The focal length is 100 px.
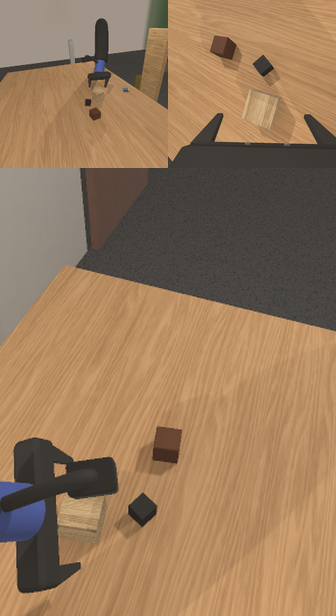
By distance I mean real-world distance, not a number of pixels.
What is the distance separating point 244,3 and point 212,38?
0.112 metres

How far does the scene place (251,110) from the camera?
159 mm

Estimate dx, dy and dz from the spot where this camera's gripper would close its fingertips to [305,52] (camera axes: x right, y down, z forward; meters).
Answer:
(0.080, -0.098, 0.045)

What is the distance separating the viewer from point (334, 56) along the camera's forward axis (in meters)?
0.167

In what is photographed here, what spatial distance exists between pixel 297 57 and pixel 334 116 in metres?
0.112

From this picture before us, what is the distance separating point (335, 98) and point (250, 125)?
0.155 m

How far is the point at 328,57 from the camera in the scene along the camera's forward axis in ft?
0.557

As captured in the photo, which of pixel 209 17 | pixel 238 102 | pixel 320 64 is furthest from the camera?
pixel 209 17

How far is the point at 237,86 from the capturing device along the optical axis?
0.738ft

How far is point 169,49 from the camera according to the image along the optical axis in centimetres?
32.3

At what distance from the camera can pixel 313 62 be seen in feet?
0.582

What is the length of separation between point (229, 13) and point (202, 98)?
0.218 m

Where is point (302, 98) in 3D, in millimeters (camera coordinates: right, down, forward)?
(88, 26, 178)

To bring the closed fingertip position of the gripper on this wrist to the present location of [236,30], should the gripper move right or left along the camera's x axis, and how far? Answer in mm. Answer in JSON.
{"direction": "left", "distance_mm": 52}

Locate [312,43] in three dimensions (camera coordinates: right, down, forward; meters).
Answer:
(0.106, -0.072, 0.181)

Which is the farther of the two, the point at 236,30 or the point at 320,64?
the point at 236,30

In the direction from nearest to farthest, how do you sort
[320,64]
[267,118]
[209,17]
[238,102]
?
[267,118] → [320,64] → [238,102] → [209,17]

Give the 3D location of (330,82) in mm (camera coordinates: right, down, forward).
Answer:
(127, -2, 166)

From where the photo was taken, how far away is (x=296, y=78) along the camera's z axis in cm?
18.5

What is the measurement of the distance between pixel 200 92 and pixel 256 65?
16.8cm

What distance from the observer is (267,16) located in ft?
0.703

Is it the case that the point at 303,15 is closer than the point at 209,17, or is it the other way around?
the point at 303,15

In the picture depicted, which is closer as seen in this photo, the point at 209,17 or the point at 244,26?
the point at 244,26

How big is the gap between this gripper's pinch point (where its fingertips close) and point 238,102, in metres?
0.093

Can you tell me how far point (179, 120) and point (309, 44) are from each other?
0.358 m

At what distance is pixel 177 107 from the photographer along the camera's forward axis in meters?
0.287
